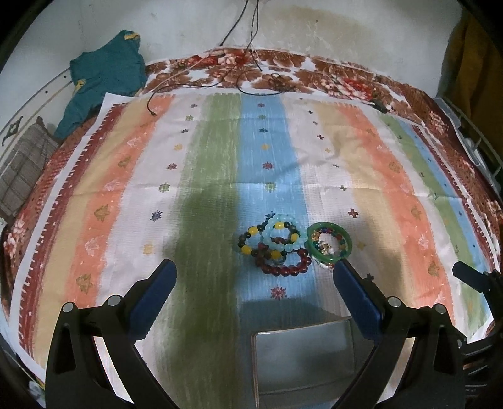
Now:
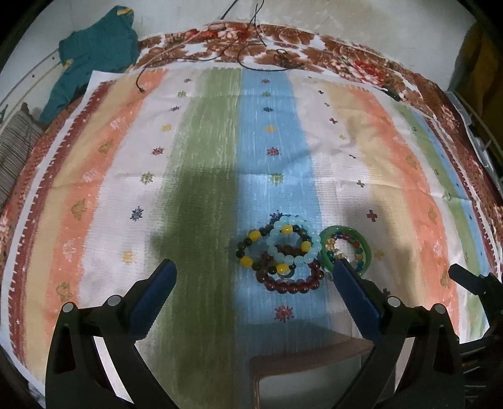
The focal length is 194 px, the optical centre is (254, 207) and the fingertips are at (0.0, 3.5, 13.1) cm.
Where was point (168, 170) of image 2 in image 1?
[181, 182]
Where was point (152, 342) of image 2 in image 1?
[166, 318]
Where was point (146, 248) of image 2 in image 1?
[165, 241]
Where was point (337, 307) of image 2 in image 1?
[326, 289]
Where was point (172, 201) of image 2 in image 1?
[186, 205]
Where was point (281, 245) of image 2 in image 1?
[274, 237]
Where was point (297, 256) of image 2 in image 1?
[286, 244]
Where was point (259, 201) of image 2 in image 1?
[257, 204]
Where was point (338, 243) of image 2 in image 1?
[323, 236]
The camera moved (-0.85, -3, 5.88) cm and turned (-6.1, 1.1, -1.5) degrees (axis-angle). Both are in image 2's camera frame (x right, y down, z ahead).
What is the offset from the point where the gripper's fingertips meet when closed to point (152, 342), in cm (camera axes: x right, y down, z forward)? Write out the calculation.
Same point in image 1: (166, 318)
Lens distortion: too large to triangulate
Depth by eye ~ 15.2 cm
Right of the camera ~ -11.3 cm
Down from the camera ~ 14.9 cm
From the fingertips = (right, down, depth) - fingertips = (-11.3, 14.9, 15.2) - (0.0, 3.5, 13.1) = (-11.3, 11.4, 2.1) cm
Would closing now pinch that exact spot? no
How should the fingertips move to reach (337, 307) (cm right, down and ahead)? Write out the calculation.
Same point in image 1: (326, 289)
Lens distortion: too large to triangulate
Depth by eye ~ 19.6 cm
Right of the camera ~ 10.0 cm
Down from the camera ~ 12.0 cm
From the fingertips = (right, down, depth) - fingertips = (10.0, 12.0, 19.6) - (0.0, 3.5, 13.1) = (10.0, 8.5, 6.5) cm
Would closing now pinch that exact spot? no
